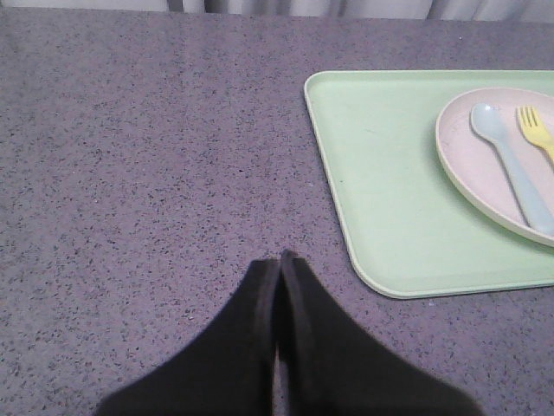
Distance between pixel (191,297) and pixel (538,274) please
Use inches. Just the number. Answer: 10.4
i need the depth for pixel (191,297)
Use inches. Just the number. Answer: 11.6
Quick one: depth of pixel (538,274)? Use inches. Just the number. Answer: 13.1
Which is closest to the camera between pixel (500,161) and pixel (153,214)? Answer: pixel (153,214)
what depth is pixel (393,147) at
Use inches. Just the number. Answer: 16.2
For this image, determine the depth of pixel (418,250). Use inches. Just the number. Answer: 13.3
